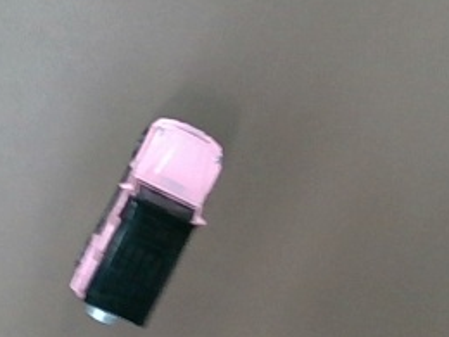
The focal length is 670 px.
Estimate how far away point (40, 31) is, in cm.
41.2
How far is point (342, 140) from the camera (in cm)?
44.8
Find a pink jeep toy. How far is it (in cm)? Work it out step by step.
Position in the image: (126, 263)
Edge pixels: (109, 204), (184, 243)
Size in pixels = √((184 − 109)² + (243 − 204)²) = 85 px
Actual size ≈ 5.5 cm
Depth = focal length × actual size ÷ size in pixels = 670 × 5.5 ÷ 85 = 43.4 cm
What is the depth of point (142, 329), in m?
0.451
